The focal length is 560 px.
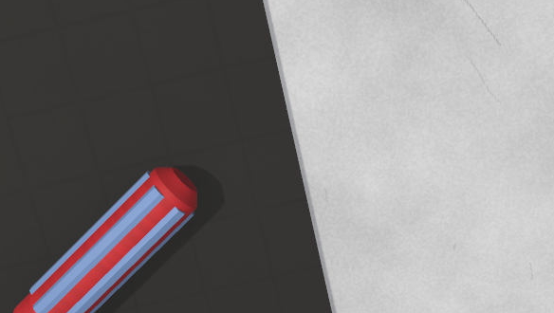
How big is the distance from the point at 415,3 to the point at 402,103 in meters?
0.03

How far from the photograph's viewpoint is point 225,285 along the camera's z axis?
0.503 ft

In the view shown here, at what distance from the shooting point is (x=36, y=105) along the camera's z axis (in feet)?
0.47

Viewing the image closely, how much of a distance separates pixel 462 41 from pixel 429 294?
70 mm

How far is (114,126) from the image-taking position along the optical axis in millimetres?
146

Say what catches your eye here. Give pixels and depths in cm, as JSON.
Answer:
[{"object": "screwdriver", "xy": [93, 269], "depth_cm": 13.5}]

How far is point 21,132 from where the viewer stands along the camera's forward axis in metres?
0.14

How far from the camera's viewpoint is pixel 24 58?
14.2cm

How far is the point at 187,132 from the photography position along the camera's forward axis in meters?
0.15

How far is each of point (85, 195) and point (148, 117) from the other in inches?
1.08

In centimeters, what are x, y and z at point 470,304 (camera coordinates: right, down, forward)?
(5.5, 4.2, 16.0)

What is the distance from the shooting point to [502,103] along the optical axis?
15.2 centimetres

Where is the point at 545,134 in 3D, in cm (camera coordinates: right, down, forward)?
(7.2, -0.6, 15.4)

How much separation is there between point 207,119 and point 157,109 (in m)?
0.01

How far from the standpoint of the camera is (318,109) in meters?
0.15
